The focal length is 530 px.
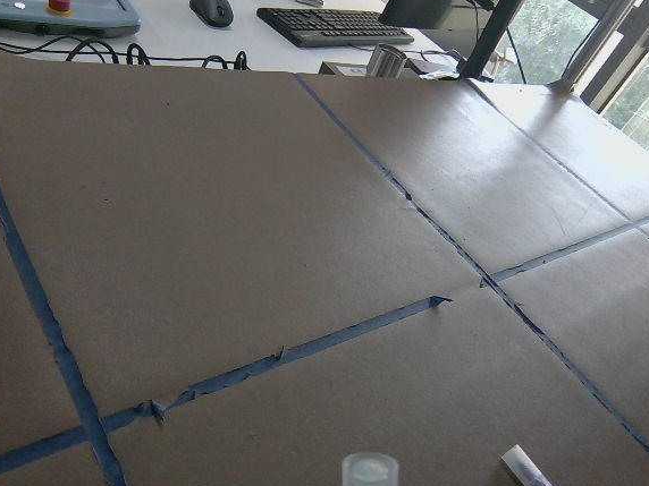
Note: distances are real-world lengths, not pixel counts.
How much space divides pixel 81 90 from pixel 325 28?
2.498ft

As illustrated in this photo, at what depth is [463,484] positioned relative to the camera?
1.160 feet

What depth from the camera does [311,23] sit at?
116.7 centimetres

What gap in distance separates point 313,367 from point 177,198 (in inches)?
7.64

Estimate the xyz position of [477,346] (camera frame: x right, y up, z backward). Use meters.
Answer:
(0.135, -0.092, -0.464)

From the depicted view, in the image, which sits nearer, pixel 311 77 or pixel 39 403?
pixel 39 403

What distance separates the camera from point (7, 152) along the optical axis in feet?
1.410

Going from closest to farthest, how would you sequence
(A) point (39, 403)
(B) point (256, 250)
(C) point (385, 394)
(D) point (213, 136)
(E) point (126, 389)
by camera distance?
(A) point (39, 403)
(E) point (126, 389)
(C) point (385, 394)
(B) point (256, 250)
(D) point (213, 136)

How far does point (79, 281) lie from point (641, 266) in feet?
2.247

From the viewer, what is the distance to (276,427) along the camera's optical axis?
13.24 inches

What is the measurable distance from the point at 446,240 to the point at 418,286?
3.88 inches

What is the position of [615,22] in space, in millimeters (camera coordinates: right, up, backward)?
(619, 471, -1119)

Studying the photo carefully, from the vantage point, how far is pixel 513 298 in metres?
0.538

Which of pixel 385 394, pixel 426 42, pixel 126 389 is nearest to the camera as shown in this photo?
pixel 126 389

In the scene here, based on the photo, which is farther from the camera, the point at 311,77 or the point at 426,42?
the point at 426,42

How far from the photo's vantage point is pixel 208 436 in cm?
31.6

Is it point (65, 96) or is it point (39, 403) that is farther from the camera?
point (65, 96)

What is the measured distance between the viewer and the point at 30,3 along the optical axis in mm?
764

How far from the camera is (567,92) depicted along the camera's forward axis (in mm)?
1220

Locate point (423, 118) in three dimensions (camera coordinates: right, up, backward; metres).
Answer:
(0.149, 0.188, -0.797)

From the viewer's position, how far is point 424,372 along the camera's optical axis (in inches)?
16.46

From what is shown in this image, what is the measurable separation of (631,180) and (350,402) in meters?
0.817

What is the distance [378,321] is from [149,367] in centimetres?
19.0
